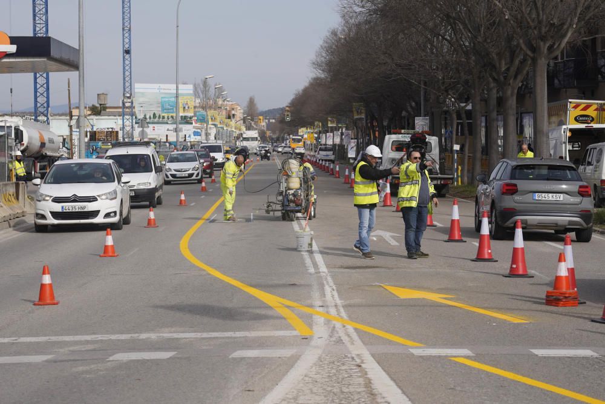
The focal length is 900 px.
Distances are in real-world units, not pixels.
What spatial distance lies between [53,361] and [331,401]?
8.99 feet

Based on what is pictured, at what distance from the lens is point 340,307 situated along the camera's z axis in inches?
401

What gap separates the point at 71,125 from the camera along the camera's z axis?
74562 millimetres

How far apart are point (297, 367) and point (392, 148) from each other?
94.6 ft

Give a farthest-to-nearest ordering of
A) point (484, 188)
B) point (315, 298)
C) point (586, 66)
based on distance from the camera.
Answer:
point (586, 66) > point (484, 188) > point (315, 298)

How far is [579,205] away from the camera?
17266mm

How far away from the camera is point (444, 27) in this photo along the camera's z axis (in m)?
36.0

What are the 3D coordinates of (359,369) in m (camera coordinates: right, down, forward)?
(0.44, 1.31, 7.07)

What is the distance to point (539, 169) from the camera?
17891 mm

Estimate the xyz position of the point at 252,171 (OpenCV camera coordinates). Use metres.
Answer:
(-3.49, -2.11, 63.25)

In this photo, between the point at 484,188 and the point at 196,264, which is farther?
the point at 484,188

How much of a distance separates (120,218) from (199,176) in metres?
24.0

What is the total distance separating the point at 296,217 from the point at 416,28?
13.4 meters

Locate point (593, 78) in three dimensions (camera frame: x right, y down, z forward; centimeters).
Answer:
(1428, -606, 4444)

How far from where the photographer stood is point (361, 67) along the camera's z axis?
160 ft

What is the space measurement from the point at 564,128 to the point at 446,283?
67.0ft

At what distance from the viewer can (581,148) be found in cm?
3306

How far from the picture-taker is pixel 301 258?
15.0 metres

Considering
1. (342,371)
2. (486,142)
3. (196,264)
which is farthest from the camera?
(486,142)

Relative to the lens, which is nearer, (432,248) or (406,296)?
(406,296)

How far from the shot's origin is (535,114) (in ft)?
93.5

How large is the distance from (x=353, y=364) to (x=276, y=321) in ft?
7.25

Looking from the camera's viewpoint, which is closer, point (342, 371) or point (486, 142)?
point (342, 371)
